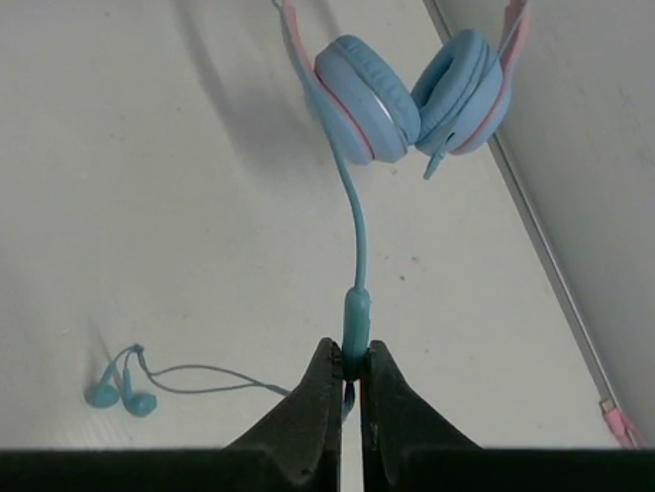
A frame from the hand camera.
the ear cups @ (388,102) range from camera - 0.36 metres
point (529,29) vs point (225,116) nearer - Point (225,116)
